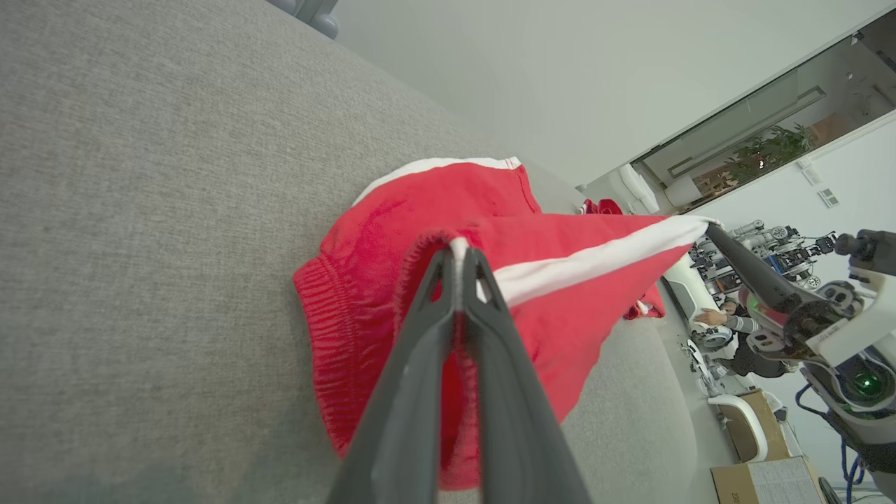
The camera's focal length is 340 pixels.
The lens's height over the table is 0.154 m.
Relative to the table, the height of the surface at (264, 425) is 0.000 m.
